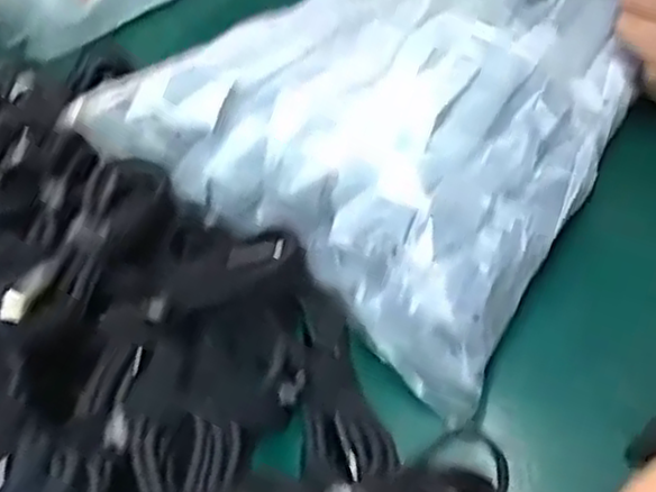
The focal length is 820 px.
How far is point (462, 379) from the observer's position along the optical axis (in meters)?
0.314

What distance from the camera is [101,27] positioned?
1.801 feet

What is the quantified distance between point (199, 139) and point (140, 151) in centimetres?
3.8

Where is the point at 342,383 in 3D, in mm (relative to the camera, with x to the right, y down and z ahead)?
(6, 54, 322)

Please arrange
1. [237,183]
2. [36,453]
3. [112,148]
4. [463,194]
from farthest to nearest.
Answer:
[112,148] > [237,183] > [463,194] > [36,453]

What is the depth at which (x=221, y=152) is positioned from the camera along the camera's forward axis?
353 mm

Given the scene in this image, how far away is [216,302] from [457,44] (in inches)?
6.12

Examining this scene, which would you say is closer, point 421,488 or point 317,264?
point 421,488

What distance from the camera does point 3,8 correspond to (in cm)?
55.3

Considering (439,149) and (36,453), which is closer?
(36,453)

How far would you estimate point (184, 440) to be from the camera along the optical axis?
0.938 feet

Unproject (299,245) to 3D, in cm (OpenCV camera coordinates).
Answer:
(-1.2, 0.0, 34.4)

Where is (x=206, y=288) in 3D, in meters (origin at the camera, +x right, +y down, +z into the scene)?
(-0.049, 0.017, 0.332)

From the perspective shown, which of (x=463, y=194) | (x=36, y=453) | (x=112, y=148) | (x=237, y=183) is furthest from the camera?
(x=112, y=148)

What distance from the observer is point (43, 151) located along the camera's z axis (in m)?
0.368

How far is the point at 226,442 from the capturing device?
28.6cm

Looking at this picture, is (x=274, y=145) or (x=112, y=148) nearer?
(x=274, y=145)

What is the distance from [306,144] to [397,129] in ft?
0.125

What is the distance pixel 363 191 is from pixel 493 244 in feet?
0.184

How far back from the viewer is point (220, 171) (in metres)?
0.353

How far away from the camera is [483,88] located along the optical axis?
0.345 metres

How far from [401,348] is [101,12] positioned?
1.152 ft

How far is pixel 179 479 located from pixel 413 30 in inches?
8.57
